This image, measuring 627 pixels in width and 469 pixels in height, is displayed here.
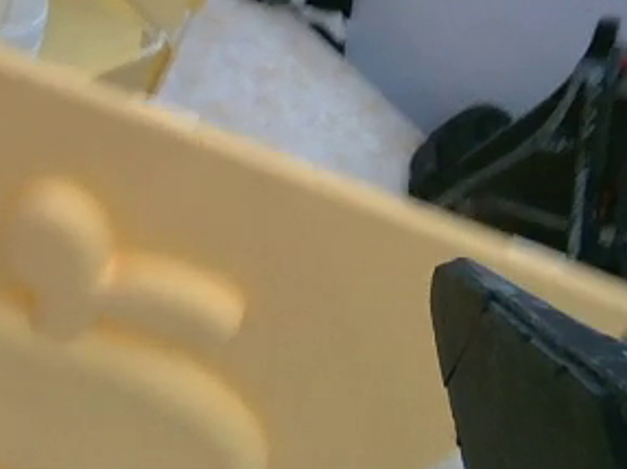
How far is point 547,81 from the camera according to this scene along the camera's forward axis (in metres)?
0.90

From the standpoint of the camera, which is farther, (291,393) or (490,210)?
(490,210)

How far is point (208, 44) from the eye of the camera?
0.85 metres

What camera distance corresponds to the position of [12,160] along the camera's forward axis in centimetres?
24.1

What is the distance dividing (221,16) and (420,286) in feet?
2.19

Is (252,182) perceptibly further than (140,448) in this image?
No

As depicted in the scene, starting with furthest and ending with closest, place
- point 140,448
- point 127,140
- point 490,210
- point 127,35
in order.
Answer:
point 127,35, point 490,210, point 140,448, point 127,140

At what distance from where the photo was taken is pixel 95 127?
0.23 meters

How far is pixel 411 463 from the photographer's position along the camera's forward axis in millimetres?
351

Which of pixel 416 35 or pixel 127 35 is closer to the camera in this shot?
pixel 127 35

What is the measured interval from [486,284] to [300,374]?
19.0 centimetres

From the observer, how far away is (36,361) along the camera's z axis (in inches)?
12.05

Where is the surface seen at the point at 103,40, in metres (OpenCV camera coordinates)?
(-0.135, -0.125, 0.531)

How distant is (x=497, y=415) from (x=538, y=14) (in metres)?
0.81

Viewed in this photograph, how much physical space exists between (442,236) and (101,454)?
0.600 feet

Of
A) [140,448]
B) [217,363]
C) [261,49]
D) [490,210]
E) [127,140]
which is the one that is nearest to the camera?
[127,140]

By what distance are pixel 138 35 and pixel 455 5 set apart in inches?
18.38

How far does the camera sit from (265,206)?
0.25 metres

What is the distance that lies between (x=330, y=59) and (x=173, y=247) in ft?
2.28

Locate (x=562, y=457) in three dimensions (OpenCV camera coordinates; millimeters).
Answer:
(28, 25, 104)

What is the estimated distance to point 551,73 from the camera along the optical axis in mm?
893

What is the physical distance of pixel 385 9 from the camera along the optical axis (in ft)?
3.16

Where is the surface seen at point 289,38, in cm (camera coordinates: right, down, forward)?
(-2.7, -21.4, 92.1)
